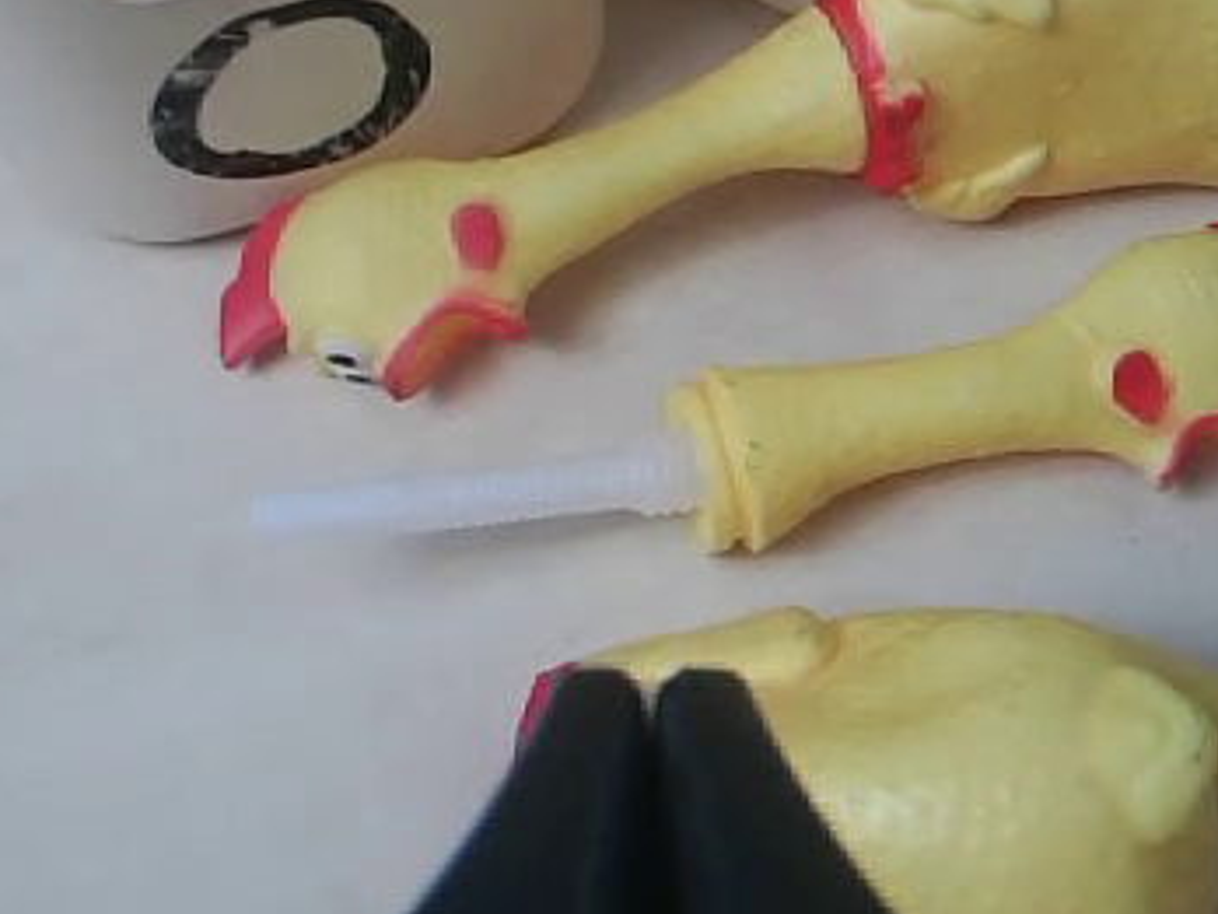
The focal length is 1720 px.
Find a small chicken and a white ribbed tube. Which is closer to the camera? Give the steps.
Small chicken: at (1027, 775), depth ~ 27.4 cm
White ribbed tube: at (652, 478), depth ~ 36.5 cm
Compare the depths: 27.4 < 36.5
Closer: small chicken
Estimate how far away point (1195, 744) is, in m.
0.275
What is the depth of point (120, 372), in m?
0.412
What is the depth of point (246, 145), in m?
0.399
